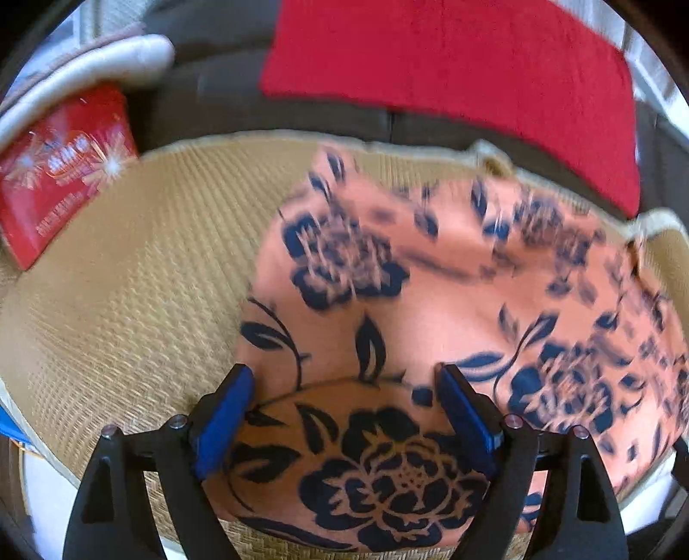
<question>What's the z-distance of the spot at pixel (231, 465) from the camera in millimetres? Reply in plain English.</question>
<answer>The depth of the spot at pixel (231, 465) is 113 mm.</answer>
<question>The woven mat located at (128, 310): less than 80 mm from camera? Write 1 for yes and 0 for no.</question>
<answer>0</answer>
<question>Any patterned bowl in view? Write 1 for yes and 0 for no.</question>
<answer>0</answer>
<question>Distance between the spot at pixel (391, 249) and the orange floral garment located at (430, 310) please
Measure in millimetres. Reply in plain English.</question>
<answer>The spot at pixel (391, 249) and the orange floral garment located at (430, 310) are 57 mm apart.</answer>
